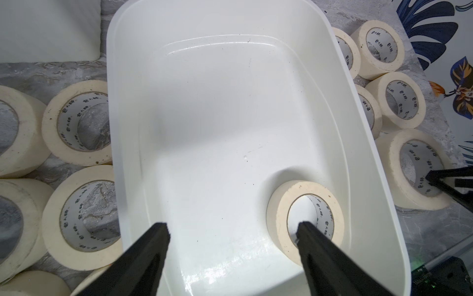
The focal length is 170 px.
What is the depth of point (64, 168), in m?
0.239
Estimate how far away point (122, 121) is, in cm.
18.9
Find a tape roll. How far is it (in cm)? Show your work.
Location: (86, 94)
Edges: (73, 84), (78, 165)
Span in pixels = √((78 - 73)² + (165 - 84)²) = 81 px
Real span ≈ 10.5 cm
Distance = focal length × real span / span in pixels = 170 × 10.5 / 81 = 22.0 cm
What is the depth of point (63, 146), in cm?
21.4
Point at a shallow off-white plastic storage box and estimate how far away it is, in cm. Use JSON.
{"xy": [237, 114], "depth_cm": 30.0}
